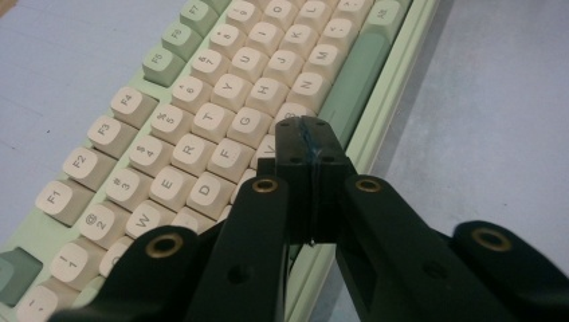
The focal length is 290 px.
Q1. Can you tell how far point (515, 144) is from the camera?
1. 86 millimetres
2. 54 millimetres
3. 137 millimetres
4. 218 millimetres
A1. 3

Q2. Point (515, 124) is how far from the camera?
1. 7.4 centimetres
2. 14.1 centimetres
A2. 2

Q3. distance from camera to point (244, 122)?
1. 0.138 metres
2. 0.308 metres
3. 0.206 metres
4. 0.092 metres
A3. 1

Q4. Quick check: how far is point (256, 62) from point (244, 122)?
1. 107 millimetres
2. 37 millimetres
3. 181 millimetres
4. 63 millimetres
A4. 2

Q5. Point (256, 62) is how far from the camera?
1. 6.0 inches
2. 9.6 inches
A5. 1

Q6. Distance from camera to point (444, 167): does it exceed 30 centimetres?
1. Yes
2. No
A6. 2

